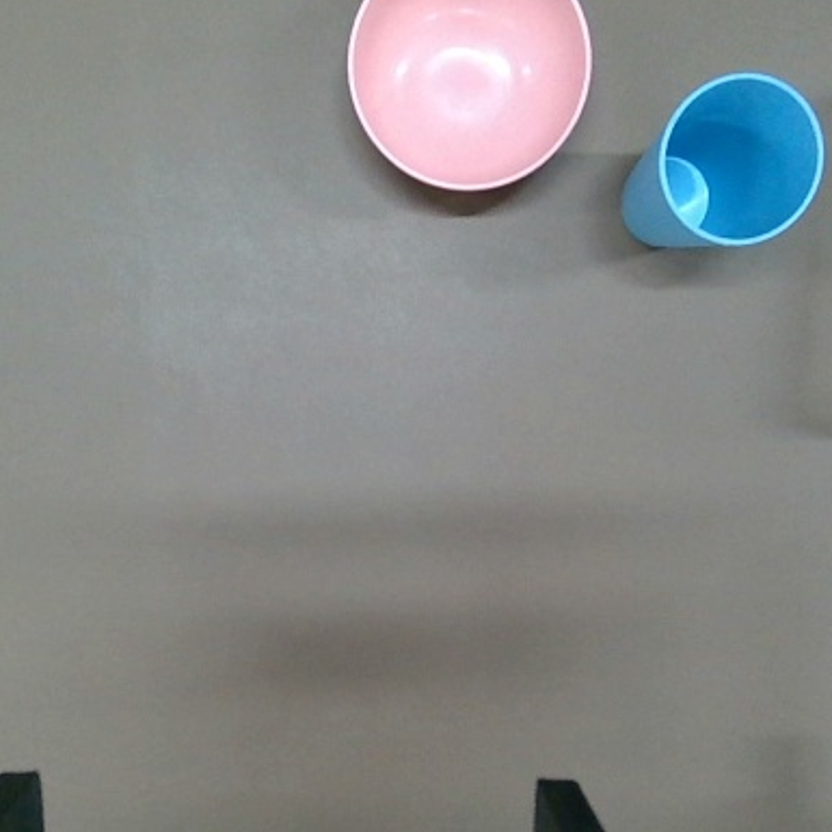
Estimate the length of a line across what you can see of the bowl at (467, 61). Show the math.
Physical span: about 13.6 cm
Opposite edges: (349, 79), (588, 79)
Span in pixels = 588 - 349 = 239 px
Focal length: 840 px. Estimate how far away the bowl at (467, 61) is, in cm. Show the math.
Depth = focal length * physical span / span in pixels = 840 * 13.6 / 239 = 47.8 cm
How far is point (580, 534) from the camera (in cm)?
55.4
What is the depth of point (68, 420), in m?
0.544
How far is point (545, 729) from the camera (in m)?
0.573
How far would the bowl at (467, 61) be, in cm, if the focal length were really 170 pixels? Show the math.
Depth = focal length * physical span / span in pixels = 170 * 13.6 / 239 = 9.7 cm
